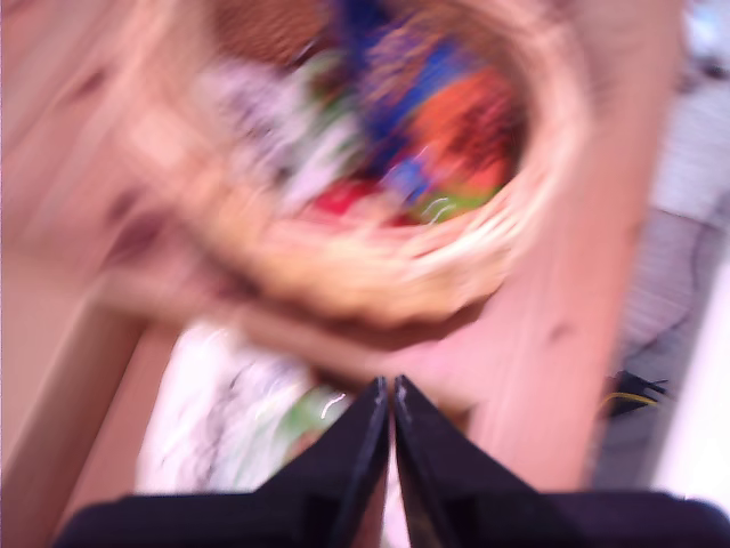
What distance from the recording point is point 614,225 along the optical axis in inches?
12.98

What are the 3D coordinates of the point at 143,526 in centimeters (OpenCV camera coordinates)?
(-2.4, 2.6, 5.4)

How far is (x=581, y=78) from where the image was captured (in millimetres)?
364

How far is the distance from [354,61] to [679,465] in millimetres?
275

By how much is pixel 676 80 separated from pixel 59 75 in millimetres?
436

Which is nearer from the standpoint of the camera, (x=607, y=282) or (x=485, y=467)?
(x=485, y=467)

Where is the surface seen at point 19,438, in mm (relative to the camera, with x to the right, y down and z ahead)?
(-160, 72, 234)

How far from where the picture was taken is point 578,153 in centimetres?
34.6

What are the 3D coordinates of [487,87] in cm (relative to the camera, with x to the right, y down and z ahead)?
(5.9, -10.0, 26.7)

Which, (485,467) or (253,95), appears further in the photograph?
(253,95)

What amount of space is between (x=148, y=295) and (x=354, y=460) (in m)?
0.203

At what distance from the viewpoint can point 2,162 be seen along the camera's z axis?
13.70 inches

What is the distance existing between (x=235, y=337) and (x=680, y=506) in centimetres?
23.7

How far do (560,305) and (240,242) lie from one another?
0.653 feet

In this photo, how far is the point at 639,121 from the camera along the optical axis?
0.353 metres

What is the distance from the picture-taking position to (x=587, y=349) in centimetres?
30.4

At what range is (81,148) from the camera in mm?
350

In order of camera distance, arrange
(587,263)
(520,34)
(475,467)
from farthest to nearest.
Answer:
(587,263)
(520,34)
(475,467)

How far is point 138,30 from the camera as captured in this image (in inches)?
9.40

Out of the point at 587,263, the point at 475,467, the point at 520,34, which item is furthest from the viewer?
the point at 587,263

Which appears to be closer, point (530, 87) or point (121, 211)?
point (530, 87)

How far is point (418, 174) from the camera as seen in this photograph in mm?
264

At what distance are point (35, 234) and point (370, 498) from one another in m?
0.325
